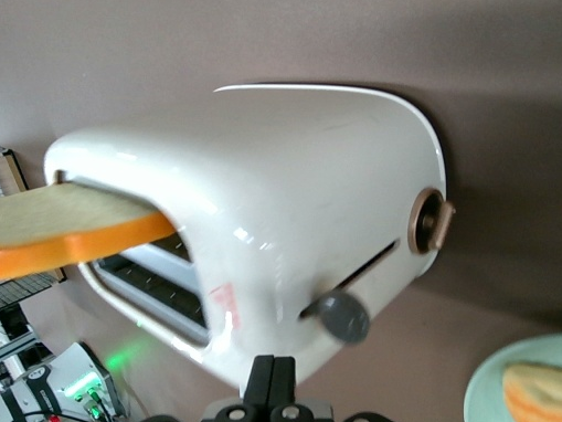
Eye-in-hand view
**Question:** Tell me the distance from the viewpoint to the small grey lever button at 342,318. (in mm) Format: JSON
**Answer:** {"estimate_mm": 166}

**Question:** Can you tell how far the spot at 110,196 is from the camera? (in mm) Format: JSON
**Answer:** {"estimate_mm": 239}

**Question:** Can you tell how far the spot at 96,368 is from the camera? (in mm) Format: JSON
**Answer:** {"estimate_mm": 1085}

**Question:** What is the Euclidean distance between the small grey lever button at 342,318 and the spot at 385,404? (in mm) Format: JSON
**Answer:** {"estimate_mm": 270}

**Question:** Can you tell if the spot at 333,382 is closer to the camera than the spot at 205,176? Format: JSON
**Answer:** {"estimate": false}

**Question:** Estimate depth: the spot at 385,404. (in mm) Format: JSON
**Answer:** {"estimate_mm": 386}

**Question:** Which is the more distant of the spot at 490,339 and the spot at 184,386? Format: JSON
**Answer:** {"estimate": "spot at 184,386"}

